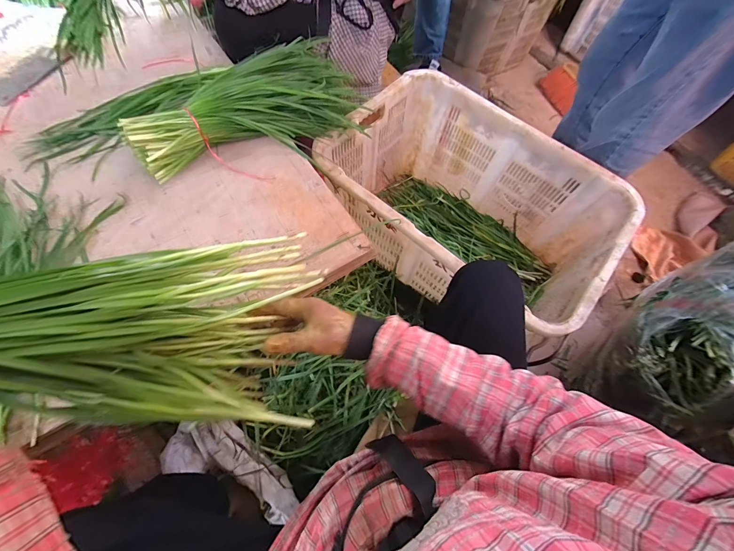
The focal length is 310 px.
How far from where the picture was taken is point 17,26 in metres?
1.006

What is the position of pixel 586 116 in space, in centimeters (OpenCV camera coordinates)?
(64.9, -46.9, 91.7)

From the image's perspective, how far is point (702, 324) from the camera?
49.2cm

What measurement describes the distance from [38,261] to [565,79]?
5.844 feet

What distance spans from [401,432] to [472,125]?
0.799 meters

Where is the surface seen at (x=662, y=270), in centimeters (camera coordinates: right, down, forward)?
(96.0, -1.6, 101.0)

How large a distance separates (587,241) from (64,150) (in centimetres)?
121.3

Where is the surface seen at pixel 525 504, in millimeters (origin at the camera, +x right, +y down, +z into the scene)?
(133, 193, 261)

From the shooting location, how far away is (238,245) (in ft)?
1.124

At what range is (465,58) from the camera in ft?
4.268

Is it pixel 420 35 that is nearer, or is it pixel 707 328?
pixel 707 328

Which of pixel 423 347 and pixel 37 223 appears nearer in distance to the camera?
pixel 423 347

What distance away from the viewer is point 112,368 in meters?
0.269

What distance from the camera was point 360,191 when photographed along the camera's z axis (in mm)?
654

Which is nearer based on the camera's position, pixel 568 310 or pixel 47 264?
pixel 47 264

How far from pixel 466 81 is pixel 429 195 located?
690mm

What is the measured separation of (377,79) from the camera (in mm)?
941

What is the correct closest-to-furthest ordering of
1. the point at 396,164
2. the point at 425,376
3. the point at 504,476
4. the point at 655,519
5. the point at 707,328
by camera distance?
the point at 655,519 < the point at 504,476 < the point at 425,376 < the point at 707,328 < the point at 396,164

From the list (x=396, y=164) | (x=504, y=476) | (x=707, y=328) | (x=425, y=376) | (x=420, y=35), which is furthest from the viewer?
(x=420, y=35)

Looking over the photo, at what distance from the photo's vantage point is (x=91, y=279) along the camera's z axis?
0.263 m

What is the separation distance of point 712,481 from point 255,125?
722 millimetres

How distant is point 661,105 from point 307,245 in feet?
2.579

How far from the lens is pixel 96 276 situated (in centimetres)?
26.7
